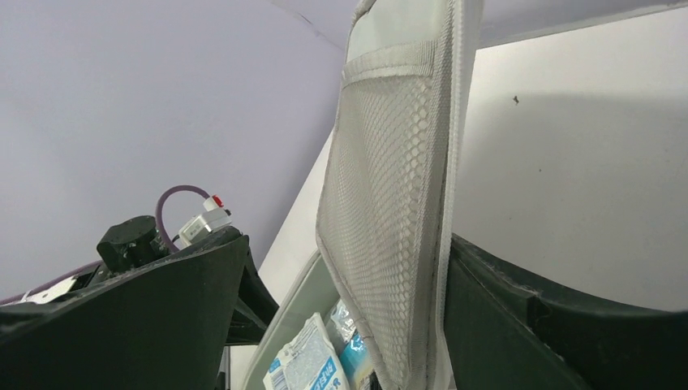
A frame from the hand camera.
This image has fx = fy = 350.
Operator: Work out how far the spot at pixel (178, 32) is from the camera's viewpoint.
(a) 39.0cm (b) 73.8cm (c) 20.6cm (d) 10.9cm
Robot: (b) 73.8cm
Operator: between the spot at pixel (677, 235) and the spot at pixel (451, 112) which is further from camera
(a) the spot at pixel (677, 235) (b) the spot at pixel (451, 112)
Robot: (a) the spot at pixel (677, 235)
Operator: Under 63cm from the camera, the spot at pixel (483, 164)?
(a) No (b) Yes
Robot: (b) Yes
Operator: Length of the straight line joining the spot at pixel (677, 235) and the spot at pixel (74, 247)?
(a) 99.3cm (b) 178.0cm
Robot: (a) 99.3cm
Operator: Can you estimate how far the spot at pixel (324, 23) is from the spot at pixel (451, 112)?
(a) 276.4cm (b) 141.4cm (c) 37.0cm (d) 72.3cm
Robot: (d) 72.3cm
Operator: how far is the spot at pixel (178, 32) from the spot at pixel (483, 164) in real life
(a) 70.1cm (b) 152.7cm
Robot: (a) 70.1cm
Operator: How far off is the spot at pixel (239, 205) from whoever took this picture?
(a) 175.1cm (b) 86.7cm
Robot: (b) 86.7cm
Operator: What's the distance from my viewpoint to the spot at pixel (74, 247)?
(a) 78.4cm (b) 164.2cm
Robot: (a) 78.4cm
